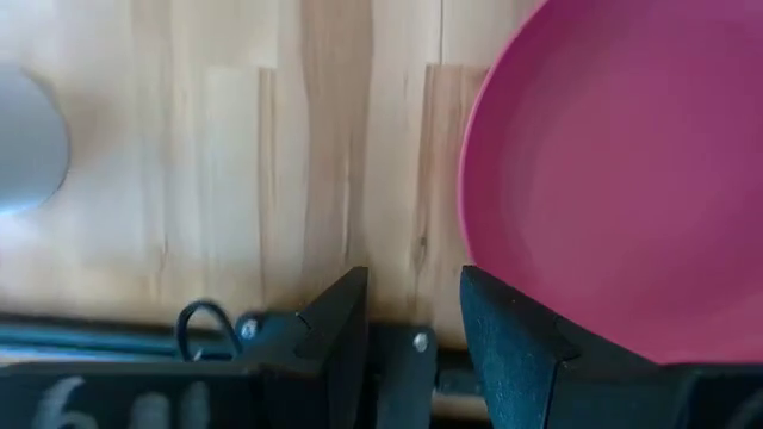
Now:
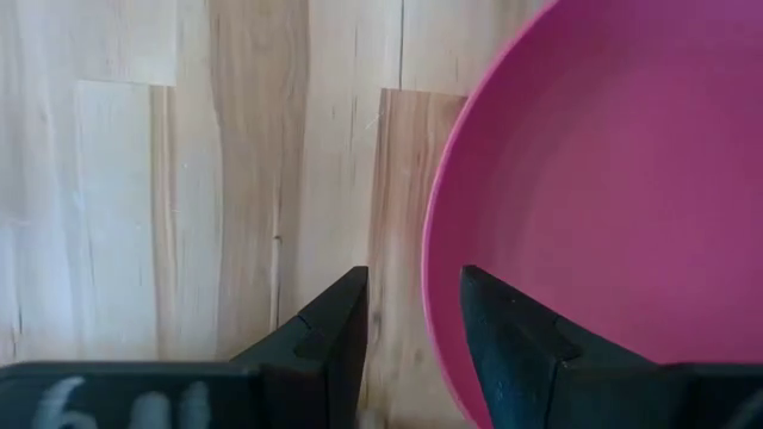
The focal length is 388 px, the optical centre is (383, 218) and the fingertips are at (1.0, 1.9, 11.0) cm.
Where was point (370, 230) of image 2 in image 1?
[418, 173]
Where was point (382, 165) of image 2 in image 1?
[426, 121]
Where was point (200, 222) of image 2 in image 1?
[293, 169]
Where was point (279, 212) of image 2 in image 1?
[350, 160]
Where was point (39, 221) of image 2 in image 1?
[181, 171]
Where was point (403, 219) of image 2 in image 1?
[443, 163]
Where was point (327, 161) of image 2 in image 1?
[386, 120]
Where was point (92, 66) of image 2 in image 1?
[218, 55]
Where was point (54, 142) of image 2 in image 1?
[191, 112]
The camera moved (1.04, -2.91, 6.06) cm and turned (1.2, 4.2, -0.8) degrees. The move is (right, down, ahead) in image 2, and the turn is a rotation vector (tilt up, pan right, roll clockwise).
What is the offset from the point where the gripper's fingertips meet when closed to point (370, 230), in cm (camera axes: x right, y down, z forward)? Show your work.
Same point in image 1: (418, 173)
Lens distortion: small
With the camera's turn undone = (418, 173) rotated by (-1.2, -4.2, 0.8) degrees = (390, 182)
Shift in y = 182 - 230 = -48 px
Pixels from centre = 182 - 218 = -36 px
Depth = (focal length × move down - pixels from centre × move ahead) / shift = (388 × (-2.91) - (-36) × 6.06) / (-48) = (-1129.08 - (-218.16)) / (-48) = -910.92 / (-48) = 19.0 cm
Right of the camera = (x - centre x) × depth / focal length = (370 - 383) × 19.0 / 388 = -0.6 cm
Down from the camera = (y - centre y) × depth / focal length = (230 - 218) × 19.0 / 388 = 0.6 cm
From the fingertips = (right, down, depth) - fingertips = (-0.6, 0.6, 19.0) - (1.0, 1.9, 11.0) = (-1.6, -1.3, 8.0) cm
Would the fingertips close on that exact spot? no
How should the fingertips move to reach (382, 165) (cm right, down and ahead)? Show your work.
Same point in image 1: (426, 121)
Lens distortion: small
With the camera's turn undone = (426, 121) rotated by (-1.2, -4.2, 0.8) degrees = (399, 131)
Shift in y = 131 - 165 = -34 px
Pixels from centre = 131 - 218 = -87 px
Depth = (focal length × move down - pixels from centre × move ahead) / shift = (388 × (-2.91) - (-87) × 6.06) / (-34) = (-1129.08 - (-527.22)) / (-34) = -601.86 / (-34) = 17.7 cm
Right of the camera = (x - centre x) × depth / focal length = (382 - 383) × 17.7 / 388 = 0.0 cm
Down from the camera = (y - centre y) × depth / focal length = (165 - 218) × 17.7 / 388 = -2.4 cm
From the fingertips = (right, down, depth) - fingertips = (0.0, -2.4, 17.7) - (1.0, 1.9, 11.0) = (-1.0, -4.3, 6.7) cm
Would the fingertips close on that exact spot? no
